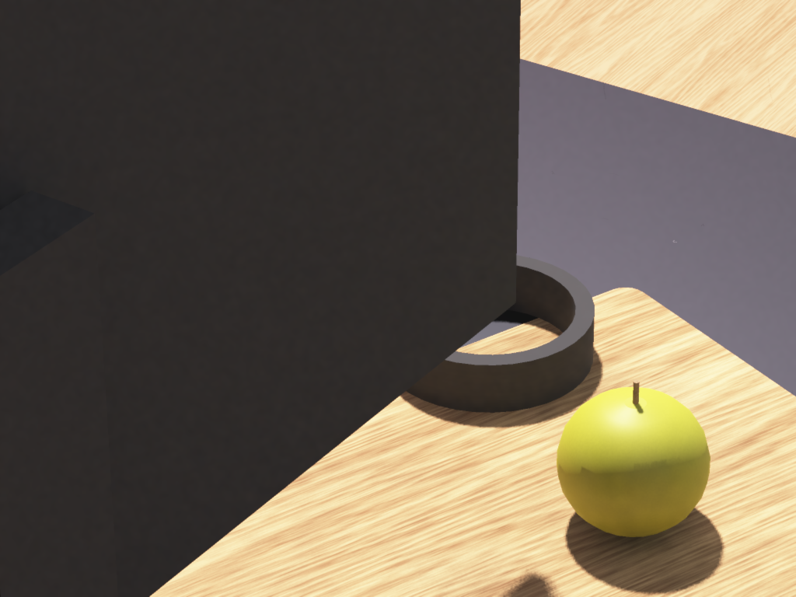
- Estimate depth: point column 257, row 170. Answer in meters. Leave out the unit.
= 1.12
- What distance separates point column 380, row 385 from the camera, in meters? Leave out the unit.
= 1.24
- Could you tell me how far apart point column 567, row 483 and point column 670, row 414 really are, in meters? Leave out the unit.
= 0.05
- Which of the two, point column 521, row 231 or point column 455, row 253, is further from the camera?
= point column 521, row 231
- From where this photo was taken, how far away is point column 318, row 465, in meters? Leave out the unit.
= 1.38
